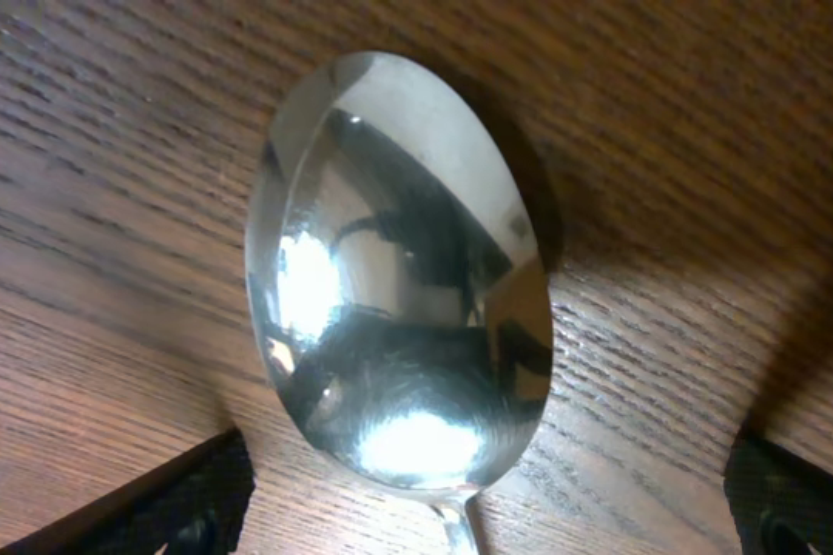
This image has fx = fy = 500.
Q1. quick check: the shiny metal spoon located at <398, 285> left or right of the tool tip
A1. Easy: left.

